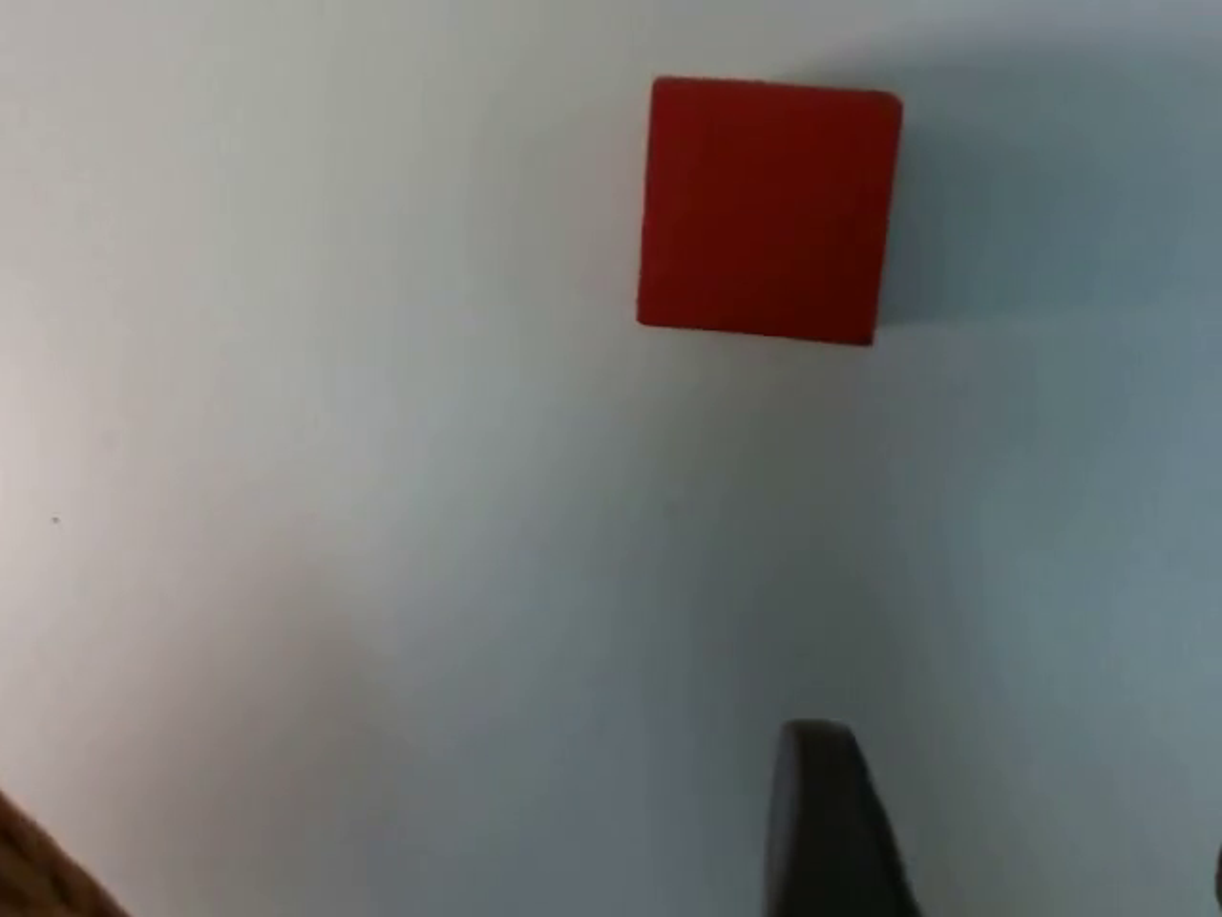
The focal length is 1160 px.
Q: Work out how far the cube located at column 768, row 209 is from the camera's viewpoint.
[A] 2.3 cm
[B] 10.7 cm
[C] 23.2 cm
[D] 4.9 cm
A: [C] 23.2 cm
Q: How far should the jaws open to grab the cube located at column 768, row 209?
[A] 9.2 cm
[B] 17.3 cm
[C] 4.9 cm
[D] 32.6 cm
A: [C] 4.9 cm
